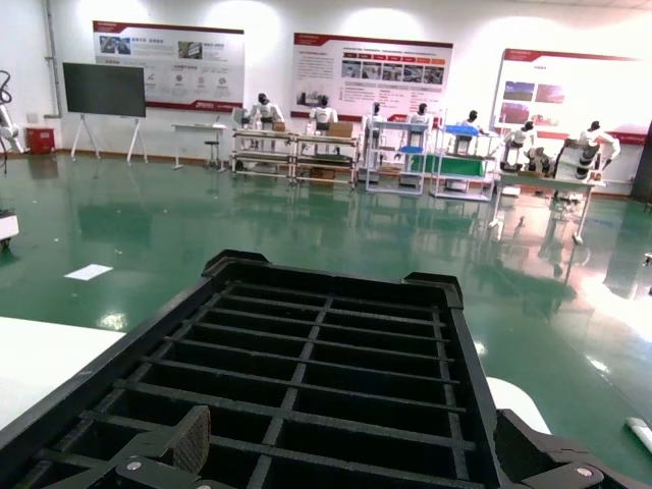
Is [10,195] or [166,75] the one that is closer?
[10,195]

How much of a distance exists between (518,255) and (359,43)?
396.8 centimetres

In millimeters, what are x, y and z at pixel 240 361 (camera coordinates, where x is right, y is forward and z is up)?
(-88, 403, -115)

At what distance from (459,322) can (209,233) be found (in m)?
3.330

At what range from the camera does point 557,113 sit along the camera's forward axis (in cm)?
564.0

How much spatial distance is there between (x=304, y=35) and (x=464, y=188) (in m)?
3.254

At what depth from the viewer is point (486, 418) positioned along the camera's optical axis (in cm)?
30.2

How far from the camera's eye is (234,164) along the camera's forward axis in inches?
237.71

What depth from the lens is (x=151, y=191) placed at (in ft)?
15.910

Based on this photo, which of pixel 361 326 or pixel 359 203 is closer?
pixel 361 326

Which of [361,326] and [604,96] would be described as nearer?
[361,326]

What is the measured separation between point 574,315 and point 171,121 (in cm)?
617.9

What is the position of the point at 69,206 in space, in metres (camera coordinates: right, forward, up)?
(-2.629, 4.024, 0.417)

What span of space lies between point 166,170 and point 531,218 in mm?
5187

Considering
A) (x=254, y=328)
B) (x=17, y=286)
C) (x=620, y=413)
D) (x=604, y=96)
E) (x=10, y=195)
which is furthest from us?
(x=604, y=96)

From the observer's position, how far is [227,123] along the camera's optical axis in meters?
6.291

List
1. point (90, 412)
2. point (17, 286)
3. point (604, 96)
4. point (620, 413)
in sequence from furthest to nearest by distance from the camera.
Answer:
point (604, 96)
point (17, 286)
point (620, 413)
point (90, 412)

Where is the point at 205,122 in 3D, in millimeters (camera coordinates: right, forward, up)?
(-1966, 6367, 1992)

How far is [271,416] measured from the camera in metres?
0.319

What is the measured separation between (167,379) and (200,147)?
6.575m

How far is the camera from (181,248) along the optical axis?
3190mm

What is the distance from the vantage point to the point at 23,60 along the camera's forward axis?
5874mm

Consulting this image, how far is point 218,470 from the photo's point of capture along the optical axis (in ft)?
0.944
